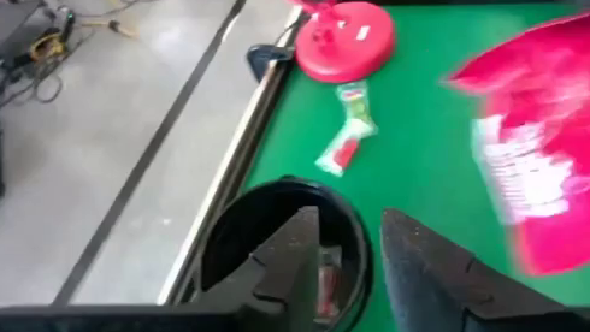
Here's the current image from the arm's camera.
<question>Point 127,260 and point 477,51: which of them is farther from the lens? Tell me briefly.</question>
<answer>Looks like point 127,260.</answer>
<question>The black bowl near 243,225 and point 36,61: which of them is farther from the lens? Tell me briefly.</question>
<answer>Looks like point 36,61.</answer>
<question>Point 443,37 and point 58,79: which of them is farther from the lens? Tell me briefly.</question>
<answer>Looks like point 58,79.</answer>
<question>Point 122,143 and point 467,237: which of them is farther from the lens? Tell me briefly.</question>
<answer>Looks like point 122,143.</answer>
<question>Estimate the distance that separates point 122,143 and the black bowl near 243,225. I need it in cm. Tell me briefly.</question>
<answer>Estimated: 172.3 cm.</answer>
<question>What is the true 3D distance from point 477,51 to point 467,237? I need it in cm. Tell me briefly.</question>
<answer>Just about 26.2 cm.</answer>
